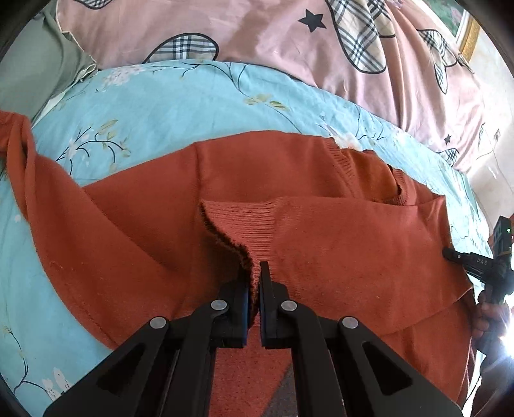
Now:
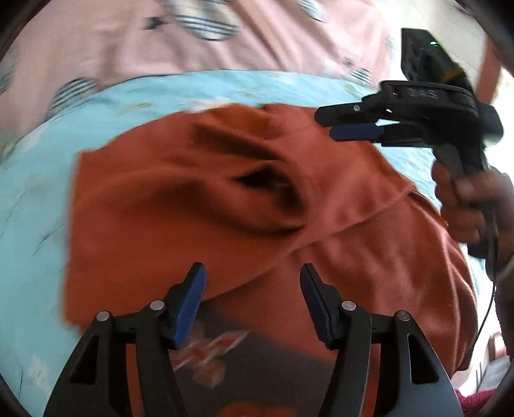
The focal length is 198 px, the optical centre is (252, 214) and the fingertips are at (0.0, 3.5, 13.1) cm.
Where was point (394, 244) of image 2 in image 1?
[442, 341]
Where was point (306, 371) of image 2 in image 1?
out of view
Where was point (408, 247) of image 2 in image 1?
[448, 345]
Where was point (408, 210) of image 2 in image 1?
[455, 314]
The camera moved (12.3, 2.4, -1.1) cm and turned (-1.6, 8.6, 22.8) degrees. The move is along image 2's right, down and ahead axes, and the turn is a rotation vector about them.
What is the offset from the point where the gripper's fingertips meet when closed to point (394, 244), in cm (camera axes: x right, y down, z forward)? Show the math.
Match in image 1: (442, 341)
Lens distortion: too large to triangulate
Depth by eye ≈ 18.3 cm
Right of the camera ≈ 16.4 cm
Down from the camera ≈ 3.5 cm
Offset = (right, down, depth) - fingertips = (16.4, 3.5, 18.3) - (0.0, 3.5, 13.1) = (16.4, 0.0, 5.2) cm
Between the fingers? no
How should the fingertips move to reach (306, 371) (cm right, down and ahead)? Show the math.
Match in image 1: out of view, so can't triangulate
Depth by eye ≈ 11.1 cm
Right of the camera ≈ 4.2 cm
Down from the camera ≈ 12.0 cm
Offset = (right, down, depth) - fingertips = (4.2, 12.0, 11.1) - (0.0, 3.5, 13.1) = (4.2, 8.5, -2.0) cm
Between the fingers? no
